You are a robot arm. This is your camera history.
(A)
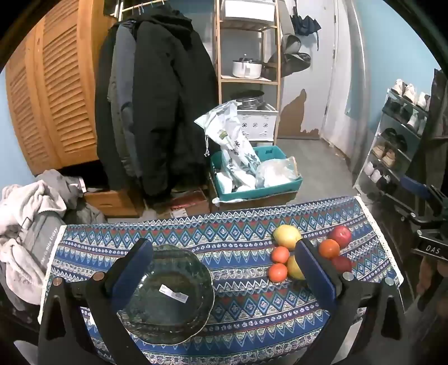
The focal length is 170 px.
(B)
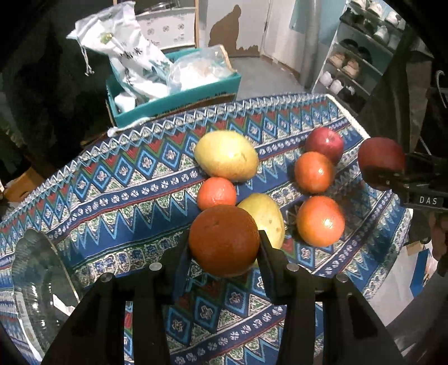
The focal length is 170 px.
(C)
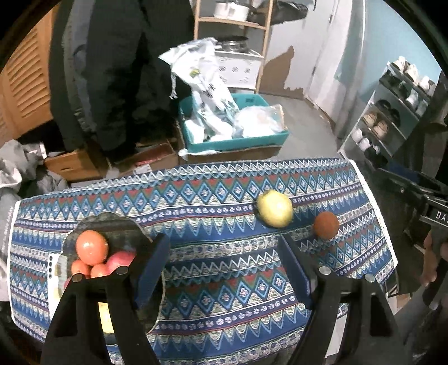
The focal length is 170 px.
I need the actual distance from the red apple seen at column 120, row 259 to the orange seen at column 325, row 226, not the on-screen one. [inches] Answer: 15.3 inches.
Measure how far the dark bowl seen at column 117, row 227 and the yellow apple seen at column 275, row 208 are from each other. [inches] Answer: 12.2 inches.
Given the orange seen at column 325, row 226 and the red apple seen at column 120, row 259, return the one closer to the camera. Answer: The red apple.
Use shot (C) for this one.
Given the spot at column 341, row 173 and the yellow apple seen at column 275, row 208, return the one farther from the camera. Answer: The spot at column 341, row 173.
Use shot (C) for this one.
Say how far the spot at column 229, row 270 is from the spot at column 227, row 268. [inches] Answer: 0.2 inches.
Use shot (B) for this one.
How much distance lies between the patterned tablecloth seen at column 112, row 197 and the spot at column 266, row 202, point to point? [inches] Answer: 7.3 inches.
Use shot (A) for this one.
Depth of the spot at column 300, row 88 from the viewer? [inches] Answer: 53.8 inches.
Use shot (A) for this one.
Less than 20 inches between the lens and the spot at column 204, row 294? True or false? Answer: True.
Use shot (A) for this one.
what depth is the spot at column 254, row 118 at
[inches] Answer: 29.6 inches.
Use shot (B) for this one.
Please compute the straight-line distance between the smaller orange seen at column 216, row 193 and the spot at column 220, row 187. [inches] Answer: 0.3 inches.
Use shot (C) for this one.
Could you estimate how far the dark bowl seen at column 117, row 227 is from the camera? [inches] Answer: 11.4 inches.
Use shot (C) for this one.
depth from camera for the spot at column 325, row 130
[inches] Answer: 50.9 inches.
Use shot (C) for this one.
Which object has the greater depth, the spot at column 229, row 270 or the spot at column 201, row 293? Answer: The spot at column 229, row 270.
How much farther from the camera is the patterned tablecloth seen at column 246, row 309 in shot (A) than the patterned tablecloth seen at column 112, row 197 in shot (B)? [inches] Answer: 4.4 inches.
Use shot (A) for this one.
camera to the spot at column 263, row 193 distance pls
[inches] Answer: 24.8 inches.
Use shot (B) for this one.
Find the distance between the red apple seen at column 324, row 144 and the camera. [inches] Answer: 9.0 inches.
